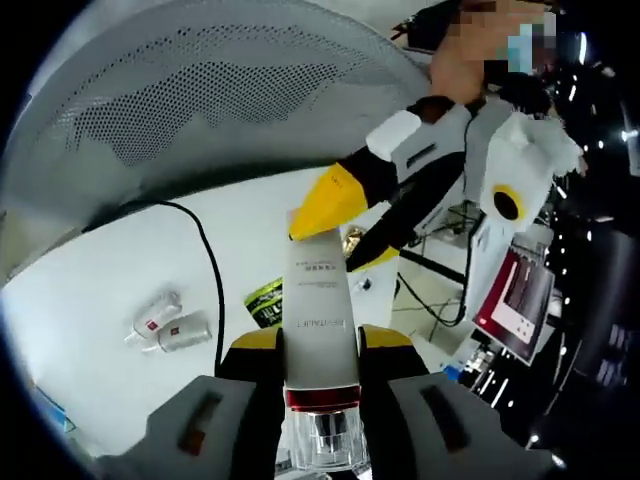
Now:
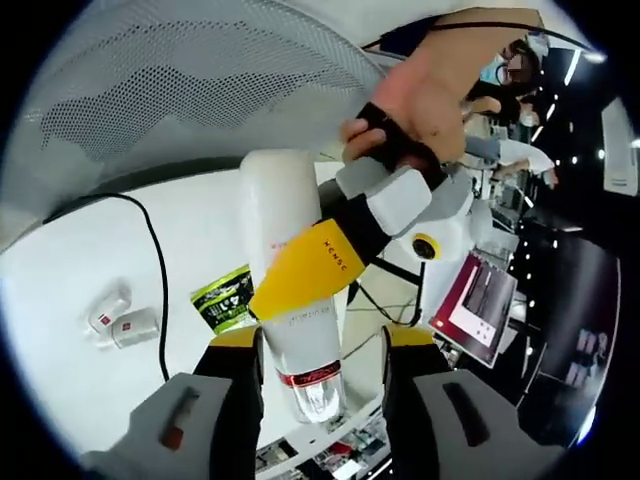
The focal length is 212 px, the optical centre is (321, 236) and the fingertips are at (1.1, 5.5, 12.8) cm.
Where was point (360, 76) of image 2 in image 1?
[395, 70]
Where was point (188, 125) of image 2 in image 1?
[225, 126]
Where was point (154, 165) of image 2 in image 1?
[195, 171]
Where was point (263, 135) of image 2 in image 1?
[302, 135]
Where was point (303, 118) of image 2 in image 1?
[340, 115]
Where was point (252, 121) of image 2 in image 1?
[291, 121]
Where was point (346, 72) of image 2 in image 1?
[381, 66]
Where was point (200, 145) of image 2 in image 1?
[240, 148]
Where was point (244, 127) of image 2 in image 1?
[281, 127]
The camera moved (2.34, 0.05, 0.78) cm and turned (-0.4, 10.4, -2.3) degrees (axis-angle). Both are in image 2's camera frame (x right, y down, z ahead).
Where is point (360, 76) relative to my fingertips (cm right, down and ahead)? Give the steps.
Match in image 1: (395, 70)
Lens distortion: too large to triangulate
Depth by eye ≈ 15.6 cm
Right of the camera ≈ 3.7 cm
Down from the camera ≈ -15.1 cm
From the fingertips = (right, down, depth) − fingertips = (3.7, -15.1, 15.6) − (1.1, 5.5, 12.8) = (2.6, -20.6, 2.8) cm
Between the fingers? no
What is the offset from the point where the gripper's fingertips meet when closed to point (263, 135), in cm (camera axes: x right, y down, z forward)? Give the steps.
Match in image 1: (302, 135)
Lens distortion: too large to triangulate
Depth by eye ≈ 24.6 cm
Right of the camera ≈ -7.6 cm
Down from the camera ≈ -13.1 cm
From the fingertips = (right, down, depth) − fingertips = (-7.6, -13.1, 24.6) − (1.1, 5.5, 12.8) = (-8.7, -18.6, 11.8) cm
Between the fingers? no
